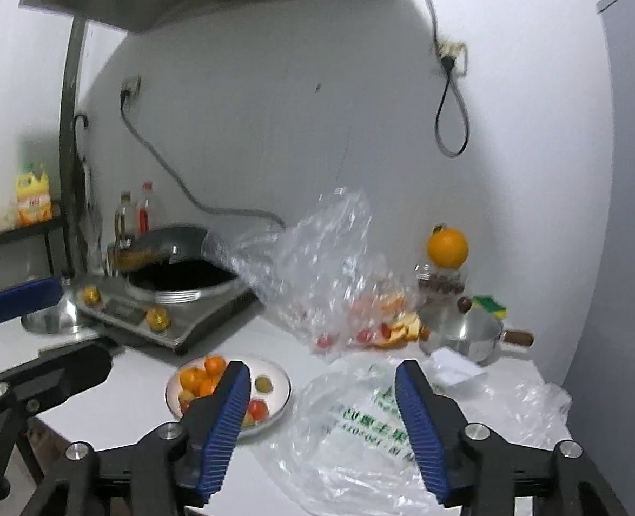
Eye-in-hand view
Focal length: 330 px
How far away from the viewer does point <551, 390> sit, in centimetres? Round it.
Roughly 31 centimetres from the viewpoint.
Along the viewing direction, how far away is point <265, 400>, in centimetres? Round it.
43 centimetres from the camera.
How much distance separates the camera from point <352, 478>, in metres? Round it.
The depth is 0.29 metres.
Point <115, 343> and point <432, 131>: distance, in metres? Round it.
About 0.83 metres, straight-line.
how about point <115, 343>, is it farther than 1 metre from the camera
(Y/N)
N
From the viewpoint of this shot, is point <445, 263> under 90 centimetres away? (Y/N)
Y
